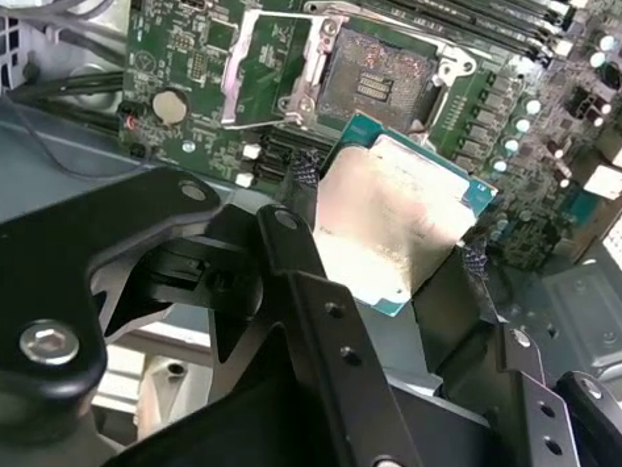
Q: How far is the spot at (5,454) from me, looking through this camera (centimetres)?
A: 5.9 cm
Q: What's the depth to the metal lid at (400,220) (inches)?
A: 5.6 in
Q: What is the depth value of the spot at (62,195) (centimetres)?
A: 29.2 cm
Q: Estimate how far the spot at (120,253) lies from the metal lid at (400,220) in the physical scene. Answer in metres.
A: 0.081 m
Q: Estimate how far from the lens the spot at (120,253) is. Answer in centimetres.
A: 8.3 cm
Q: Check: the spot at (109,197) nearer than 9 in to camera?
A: Yes
